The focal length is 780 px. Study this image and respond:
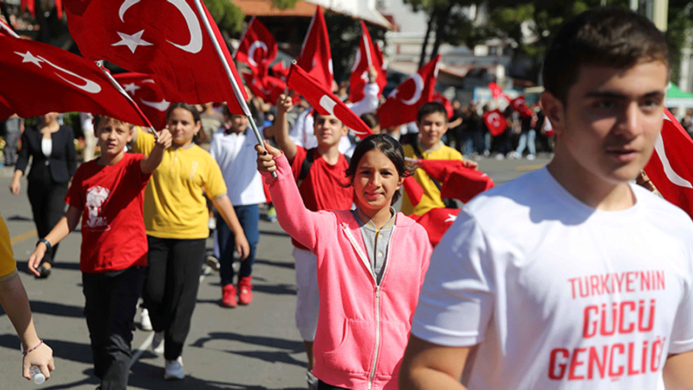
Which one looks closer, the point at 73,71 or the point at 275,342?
the point at 73,71

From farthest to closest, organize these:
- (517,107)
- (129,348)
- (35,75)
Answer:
1. (517,107)
2. (129,348)
3. (35,75)

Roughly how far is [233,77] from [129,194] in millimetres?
1643

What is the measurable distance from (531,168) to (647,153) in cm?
2136

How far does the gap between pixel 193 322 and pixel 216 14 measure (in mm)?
11335

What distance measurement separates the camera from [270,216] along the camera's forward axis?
1276cm

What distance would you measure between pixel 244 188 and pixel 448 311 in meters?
6.10

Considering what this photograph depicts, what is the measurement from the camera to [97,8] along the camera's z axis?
143 inches

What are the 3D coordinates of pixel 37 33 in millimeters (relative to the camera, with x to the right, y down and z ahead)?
(-8718, -4538, 21969)

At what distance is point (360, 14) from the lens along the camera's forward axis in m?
49.7

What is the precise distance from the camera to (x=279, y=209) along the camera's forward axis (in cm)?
320

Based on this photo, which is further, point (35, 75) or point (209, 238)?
point (209, 238)

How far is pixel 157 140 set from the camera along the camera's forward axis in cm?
415

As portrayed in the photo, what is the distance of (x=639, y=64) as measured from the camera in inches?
61.4

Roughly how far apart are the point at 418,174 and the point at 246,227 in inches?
104

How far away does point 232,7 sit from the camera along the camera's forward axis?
17.7m

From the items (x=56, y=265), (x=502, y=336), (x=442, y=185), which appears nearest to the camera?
(x=502, y=336)

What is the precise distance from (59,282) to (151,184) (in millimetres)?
3130

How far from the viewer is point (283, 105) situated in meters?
4.44

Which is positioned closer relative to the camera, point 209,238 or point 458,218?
point 458,218

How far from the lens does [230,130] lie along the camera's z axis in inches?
303

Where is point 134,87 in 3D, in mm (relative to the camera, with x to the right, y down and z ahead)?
(-1220, -619, 4488)

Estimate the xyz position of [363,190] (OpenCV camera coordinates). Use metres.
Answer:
(0.07, -0.02, 3.49)
